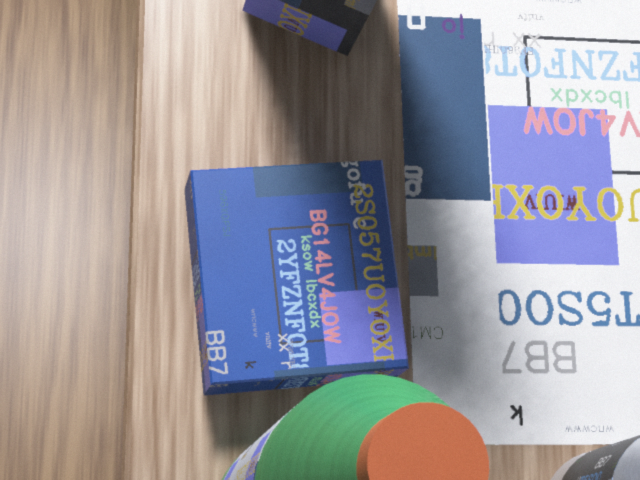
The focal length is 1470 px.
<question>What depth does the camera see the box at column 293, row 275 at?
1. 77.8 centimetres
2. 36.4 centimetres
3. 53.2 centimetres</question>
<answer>3. 53.2 centimetres</answer>
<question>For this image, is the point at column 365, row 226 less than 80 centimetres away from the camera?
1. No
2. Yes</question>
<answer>2. Yes</answer>
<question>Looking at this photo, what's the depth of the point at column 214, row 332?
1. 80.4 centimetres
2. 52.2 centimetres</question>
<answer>2. 52.2 centimetres</answer>
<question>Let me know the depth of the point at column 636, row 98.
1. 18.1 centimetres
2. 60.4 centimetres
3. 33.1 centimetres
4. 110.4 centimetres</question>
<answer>2. 60.4 centimetres</answer>
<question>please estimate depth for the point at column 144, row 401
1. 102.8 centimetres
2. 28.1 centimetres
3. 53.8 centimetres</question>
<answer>3. 53.8 centimetres</answer>
